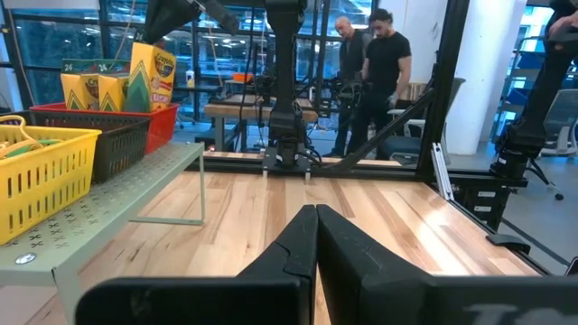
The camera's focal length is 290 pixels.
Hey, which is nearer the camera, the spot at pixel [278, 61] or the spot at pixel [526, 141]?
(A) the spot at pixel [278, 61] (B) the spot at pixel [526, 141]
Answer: A
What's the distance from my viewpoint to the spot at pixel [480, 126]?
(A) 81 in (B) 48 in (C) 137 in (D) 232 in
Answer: C
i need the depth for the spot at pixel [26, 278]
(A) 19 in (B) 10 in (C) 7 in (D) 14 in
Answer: C
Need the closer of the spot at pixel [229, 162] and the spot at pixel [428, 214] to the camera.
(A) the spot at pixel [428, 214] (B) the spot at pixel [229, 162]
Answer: A
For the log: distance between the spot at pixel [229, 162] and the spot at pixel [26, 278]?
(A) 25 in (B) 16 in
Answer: A
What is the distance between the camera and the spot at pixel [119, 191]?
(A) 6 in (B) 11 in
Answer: B
